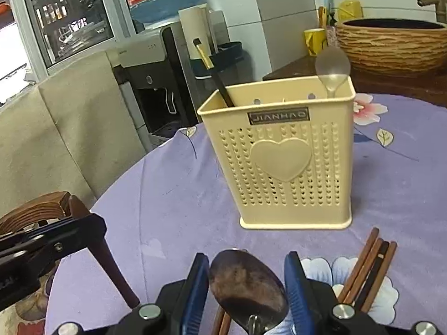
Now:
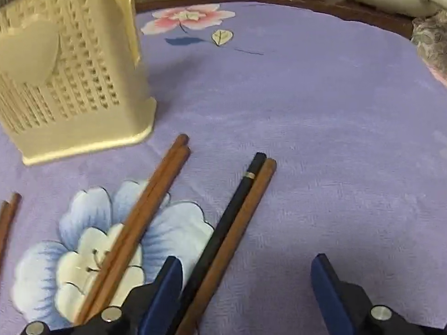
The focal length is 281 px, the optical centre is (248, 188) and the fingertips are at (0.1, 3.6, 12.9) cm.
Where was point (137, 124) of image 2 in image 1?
[344, 217]
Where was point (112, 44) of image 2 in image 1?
[346, 165]
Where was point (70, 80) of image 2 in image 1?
[309, 183]
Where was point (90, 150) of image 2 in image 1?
[307, 228]
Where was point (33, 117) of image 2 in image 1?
[267, 198]
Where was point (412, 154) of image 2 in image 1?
out of view
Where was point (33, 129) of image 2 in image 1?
[262, 205]
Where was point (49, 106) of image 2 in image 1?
[285, 195]
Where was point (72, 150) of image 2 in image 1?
[292, 226]
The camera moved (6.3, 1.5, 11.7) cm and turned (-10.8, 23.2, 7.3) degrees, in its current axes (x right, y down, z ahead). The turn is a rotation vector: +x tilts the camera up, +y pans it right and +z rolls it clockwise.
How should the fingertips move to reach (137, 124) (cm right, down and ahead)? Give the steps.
Same point in image 1: (344, 217)
Lens distortion: too large to triangulate
Depth ≈ 19.1 cm
Right of the camera ≈ -8.1 cm
Down from the camera ≈ -4.7 cm
From the fingertips = (right, down, depth) - fingertips = (-8.1, -4.7, 19.1) - (0.1, 3.6, 12.9) = (-8.2, -8.3, 6.2) cm
Between the fingers? no
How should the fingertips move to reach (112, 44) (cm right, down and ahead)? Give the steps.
Same point in image 1: (346, 165)
Lens distortion: too large to triangulate
Depth ≈ 13.7 cm
Right of the camera ≈ -8.1 cm
Down from the camera ≈ -8.6 cm
From the fingertips = (right, down, depth) - fingertips = (-8.1, -8.6, 13.7) - (0.1, 3.6, 12.9) = (-8.2, -12.2, 0.8) cm
Between the fingers? no
